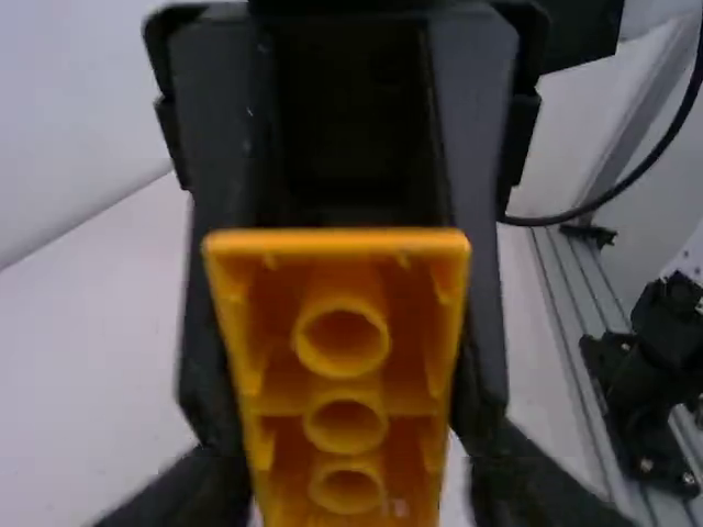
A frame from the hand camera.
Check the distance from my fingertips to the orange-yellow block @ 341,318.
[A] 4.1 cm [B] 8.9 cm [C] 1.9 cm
[A] 4.1 cm
